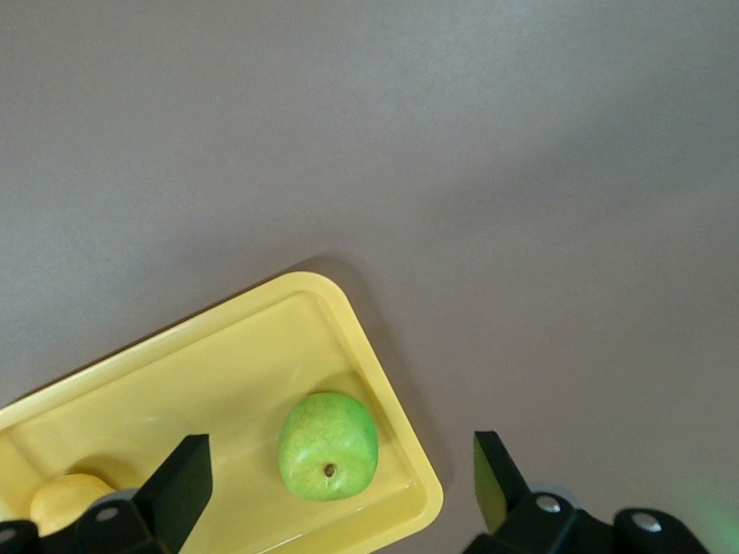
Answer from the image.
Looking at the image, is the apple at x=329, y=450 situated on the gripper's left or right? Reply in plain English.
In this image, the apple at x=329, y=450 sits on the gripper's left.
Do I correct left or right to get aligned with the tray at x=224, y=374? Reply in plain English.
The side of the gripper that the tray at x=224, y=374 is on is the left.
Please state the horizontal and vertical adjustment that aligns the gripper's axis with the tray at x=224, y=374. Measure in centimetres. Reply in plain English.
The in-plane displacement from the gripper axis to the tray at x=224, y=374 amounts to 11.0 centimetres left and 4.4 centimetres down.
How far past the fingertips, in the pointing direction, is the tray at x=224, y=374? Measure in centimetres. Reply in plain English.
Only counting the approach direction, the tray at x=224, y=374 is forward of the fingertip plane by 20.5 centimetres.
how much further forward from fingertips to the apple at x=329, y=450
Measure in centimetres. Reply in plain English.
Counting only the direction the gripper points, the apple at x=329, y=450 is ahead of the jaw tips by 15.0 centimetres.
